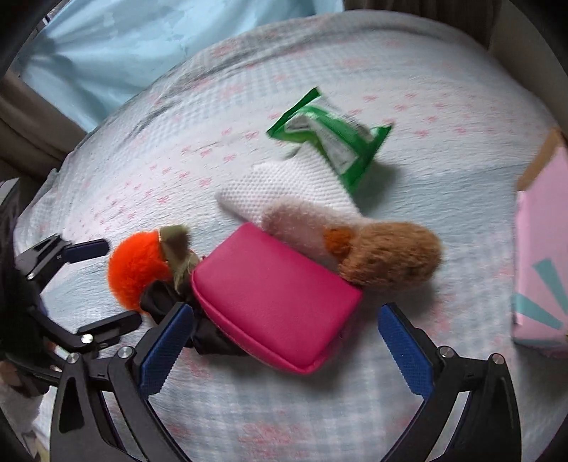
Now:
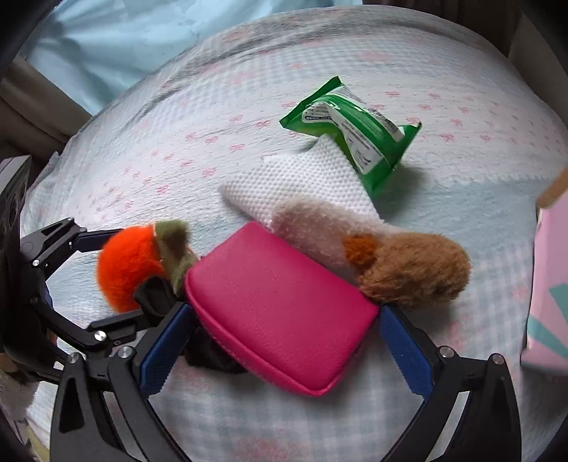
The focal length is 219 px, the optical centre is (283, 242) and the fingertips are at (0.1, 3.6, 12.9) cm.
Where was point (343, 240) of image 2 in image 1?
[323, 233]
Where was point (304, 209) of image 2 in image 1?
[287, 209]
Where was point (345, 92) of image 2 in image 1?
[323, 102]
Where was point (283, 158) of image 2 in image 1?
[270, 165]
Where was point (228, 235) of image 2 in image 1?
[225, 237]
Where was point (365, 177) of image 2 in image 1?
[342, 176]
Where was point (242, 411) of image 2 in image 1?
[245, 396]
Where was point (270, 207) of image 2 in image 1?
[261, 209]
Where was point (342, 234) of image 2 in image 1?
[321, 228]
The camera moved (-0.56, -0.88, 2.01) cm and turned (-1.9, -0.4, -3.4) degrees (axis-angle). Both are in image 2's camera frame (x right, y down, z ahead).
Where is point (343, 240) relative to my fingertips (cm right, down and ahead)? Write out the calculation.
Same point in image 1: (323, 233)
Lens distortion: small
With the camera's turn undone = (323, 233) rotated by (1.9, 0.4, 3.4) degrees = (325, 228)
Parallax in x = 325 - 343 = -18 px
Pixels from centre = 325 - 283 = 42 px
Depth = (focal length * move right - pixels from centre * move ahead) / parallax = (219 * (-0.56) - 42 * 2.01) / (-18) = (-122.64 - 84.42) / (-18) = -207.06 / (-18) = 11.5 cm
Right of the camera = (x - centre x) * depth / focal length = (343 - 283) * 11.5 / 219 = 3.2 cm
Down from the camera = (y - centre y) * depth / focal length = (240 - 242) * 11.5 / 219 = -0.1 cm
Offset = (right, down, depth) - fingertips = (3.2, -0.1, 11.5) - (0.1, 3.6, 12.9) = (3.1, -3.7, -1.4) cm
Is that point where the fingertips would close? no
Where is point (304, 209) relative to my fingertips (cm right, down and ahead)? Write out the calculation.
Same point in image 1: (287, 209)
Lens distortion: small
With the camera's turn undone = (287, 209) rotated by (1.9, 0.4, 3.4) degrees = (291, 202)
Parallax in x = 291 - 304 = -13 px
Pixels from centre = 291 - 283 = 8 px
Depth = (focal length * move right - pixels from centre * move ahead) / parallax = (219 * (-0.56) - 8 * 2.01) / (-13) = (-122.64 - 16.08) / (-13) = -138.72 / (-13) = 10.7 cm
Right of the camera = (x - centre x) * depth / focal length = (304 - 283) * 10.7 / 219 = 1.0 cm
Down from the camera = (y - centre y) * depth / focal length = (209 - 242) * 10.7 / 219 = -1.6 cm
Offset = (right, down, depth) - fingertips = (1.0, -1.6, 10.7) - (0.1, 3.6, 12.9) = (0.9, -5.2, -2.2) cm
Is that point where the fingertips would close? no
